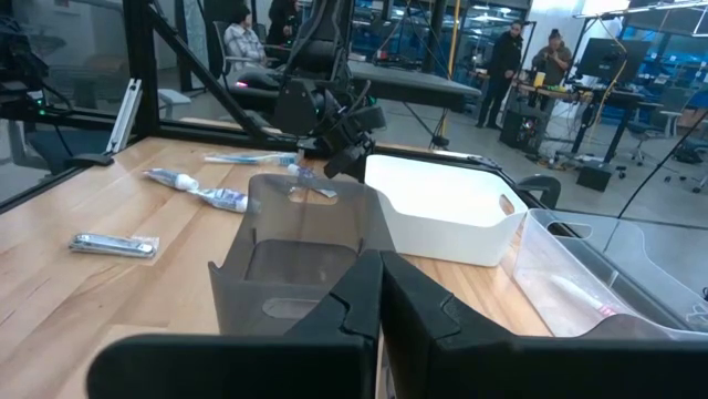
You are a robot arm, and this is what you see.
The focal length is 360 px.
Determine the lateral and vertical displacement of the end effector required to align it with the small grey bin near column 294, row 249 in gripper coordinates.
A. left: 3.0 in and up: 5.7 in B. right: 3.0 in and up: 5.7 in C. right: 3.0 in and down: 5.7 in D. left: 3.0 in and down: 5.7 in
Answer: D
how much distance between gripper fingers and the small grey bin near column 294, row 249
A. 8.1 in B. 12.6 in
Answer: B
